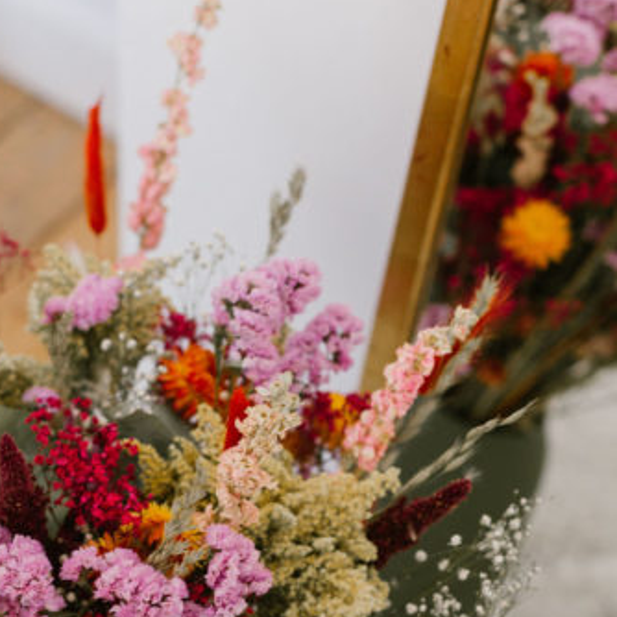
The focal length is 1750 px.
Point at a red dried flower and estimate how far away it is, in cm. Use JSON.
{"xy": [95, 174], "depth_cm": 83.3}
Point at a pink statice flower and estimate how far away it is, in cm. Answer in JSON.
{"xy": [170, 130], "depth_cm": 88.9}
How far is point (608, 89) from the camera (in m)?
1.028
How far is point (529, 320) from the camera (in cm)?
111.6
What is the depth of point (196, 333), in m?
0.897
